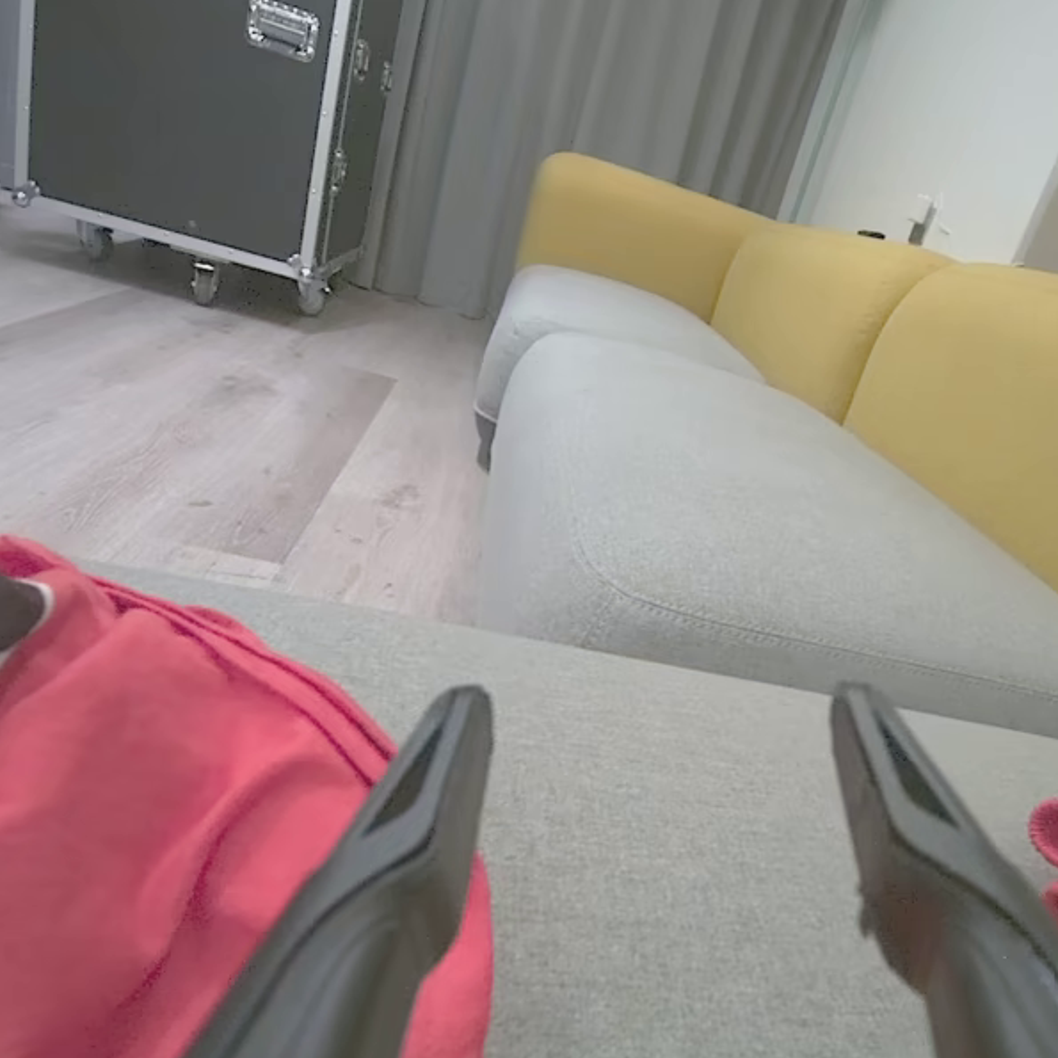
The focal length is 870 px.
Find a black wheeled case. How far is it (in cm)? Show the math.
Pixel: (192, 107)
Endpoints: (27, 124), (344, 139)
Size in the image = sqrt((344 - 27)^2 + (139 - 124)^2) = 317 px
Real size: about 74.0 cm
Depth = focal length * real size / size in the image = 870 * 74.0 / 317 = 203.1 cm
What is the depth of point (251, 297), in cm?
251.1
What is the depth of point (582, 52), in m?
3.040
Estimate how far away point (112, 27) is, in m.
1.950
